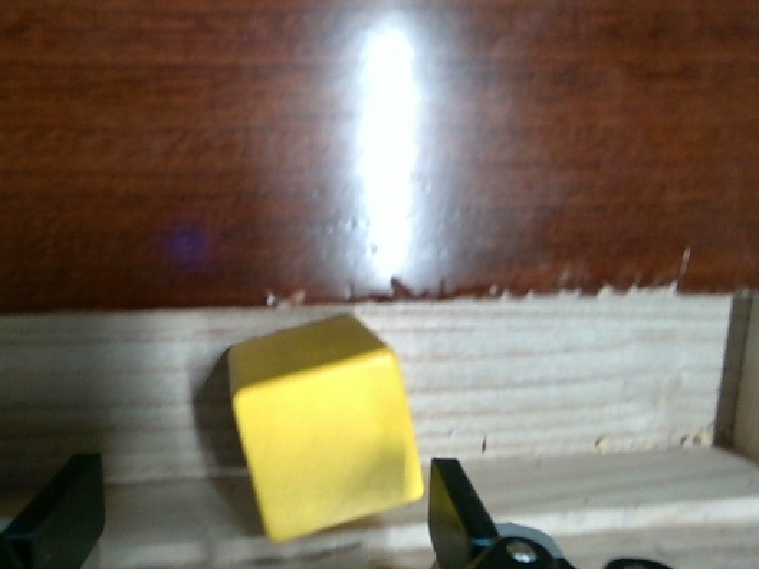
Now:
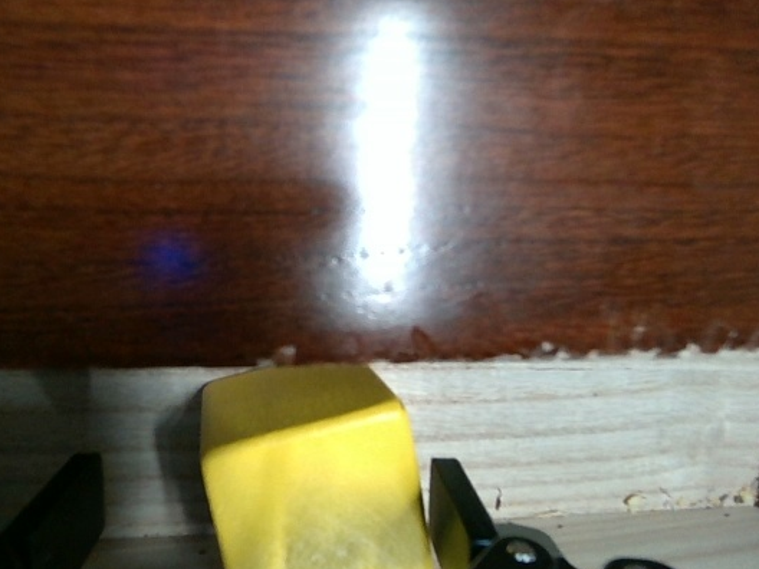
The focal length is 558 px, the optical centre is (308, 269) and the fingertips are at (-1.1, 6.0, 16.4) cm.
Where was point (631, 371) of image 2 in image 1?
[597, 330]
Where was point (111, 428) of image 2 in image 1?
[152, 386]
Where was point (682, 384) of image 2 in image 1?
[642, 340]
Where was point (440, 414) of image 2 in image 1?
[431, 369]
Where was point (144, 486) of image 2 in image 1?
[180, 435]
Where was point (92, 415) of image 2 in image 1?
[136, 376]
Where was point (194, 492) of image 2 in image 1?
[223, 438]
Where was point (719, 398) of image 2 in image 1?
[676, 352]
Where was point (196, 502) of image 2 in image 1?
[224, 447]
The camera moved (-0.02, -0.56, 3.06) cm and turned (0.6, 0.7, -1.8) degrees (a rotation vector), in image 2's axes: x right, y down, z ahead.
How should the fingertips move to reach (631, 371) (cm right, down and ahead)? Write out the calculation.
Same point in image 1: (597, 330)
Lens distortion: small
Corrected for the turn = (597, 330) rotated by (-0.6, -0.7, 1.8) degrees = (587, 344)
Parallax in x = 587 − 631 = -44 px
Pixels from centre = 587 − 308 = 279 px
Depth = (focal length × move right − pixels from centre × move ahead) ÷ parallax = (558 × (-0.02) − 279 × 3.06) ÷ (-44) = (-11.16 − 853.74) ÷ (-44) = -864.9 ÷ (-44) = 19.7 cm
Right of the camera = (x − centre x) × depth ÷ focal length = (631 − 308) × 19.7 ÷ 558 = 11.4 cm
Down from the camera = (y − centre y) × depth ÷ focal length = (371 − 269) × 19.7 ÷ 558 = 3.6 cm
From the fingertips = (right, down, depth) − fingertips = (11.4, 3.6, 19.7) − (-1.1, 6.0, 16.4) = (12.5, -2.4, 3.3) cm
Between the fingers? no
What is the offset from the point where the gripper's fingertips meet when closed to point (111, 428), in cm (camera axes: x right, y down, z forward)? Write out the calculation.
Same point in image 1: (152, 386)
Lens distortion: small
Corrected for the turn = (152, 386) rotated by (-0.6, -0.7, 1.8) degrees = (141, 387)
Parallax in y = 387 − 428 = -41 px
Pixels from centre = 387 − 269 = 118 px
Depth = (focal length × move down − pixels from centre × move ahead) ÷ parallax = (558 × (-0.56) − 118 × 3.06) ÷ (-41) = (-312.48 − 361.08) ÷ (-41) = -673.56 ÷ (-41) = 16.4 cm
Right of the camera = (x − centre x) × depth ÷ focal length = (111 − 308) × 16.4 ÷ 558 = -5.8 cm
Down from the camera = (y − centre y) × depth ÷ focal length = (428 − 269) × 16.4 ÷ 558 = 4.7 cm
From the fingertips = (right, down, depth) − fingertips = (-5.8, 4.7, 16.4) − (-1.1, 6.0, 16.4) = (-4.7, -1.3, 0.0) cm
Between the fingers? maybe
